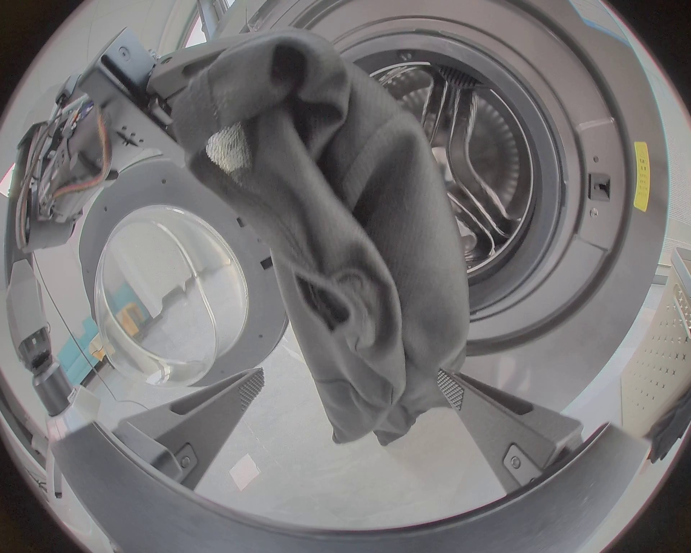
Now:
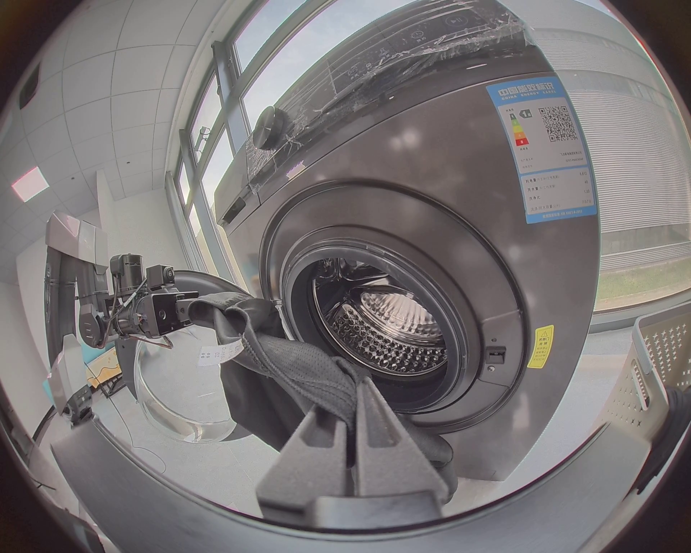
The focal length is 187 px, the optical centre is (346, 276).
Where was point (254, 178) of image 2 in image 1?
[253, 16]
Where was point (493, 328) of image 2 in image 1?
[592, 141]
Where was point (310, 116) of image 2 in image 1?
out of view
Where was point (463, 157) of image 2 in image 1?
out of view
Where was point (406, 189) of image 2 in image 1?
out of view
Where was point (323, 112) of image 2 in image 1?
out of view
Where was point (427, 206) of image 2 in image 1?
out of view
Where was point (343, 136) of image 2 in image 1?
out of view
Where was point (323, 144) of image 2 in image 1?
out of view
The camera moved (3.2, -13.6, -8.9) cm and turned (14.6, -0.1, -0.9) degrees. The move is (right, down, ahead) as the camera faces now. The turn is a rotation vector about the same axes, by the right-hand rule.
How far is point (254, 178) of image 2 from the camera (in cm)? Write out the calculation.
In image 1: (253, 16)
Lens distortion: too large to triangulate
Depth by eye ≈ 24.6 cm
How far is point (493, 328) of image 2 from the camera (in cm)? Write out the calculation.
In image 1: (592, 141)
Lens distortion: too large to triangulate
Depth by eye ≈ 15.6 cm
